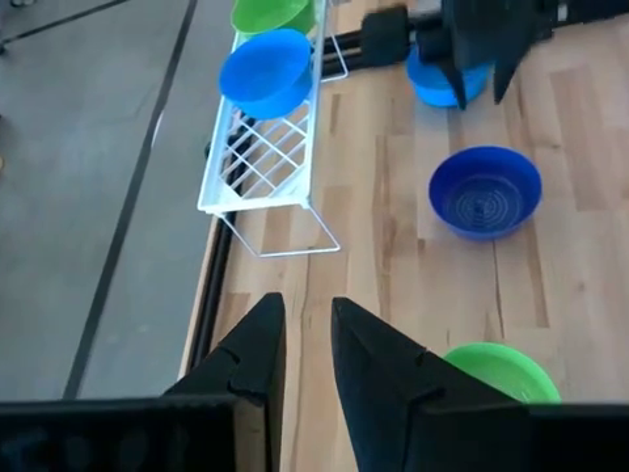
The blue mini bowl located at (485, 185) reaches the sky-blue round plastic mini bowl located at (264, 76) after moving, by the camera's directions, 279 mm left, 139 mm up and 6 mm forward.
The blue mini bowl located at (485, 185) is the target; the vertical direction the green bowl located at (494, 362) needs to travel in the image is up.
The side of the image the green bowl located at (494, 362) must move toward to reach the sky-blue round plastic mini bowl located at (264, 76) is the left.
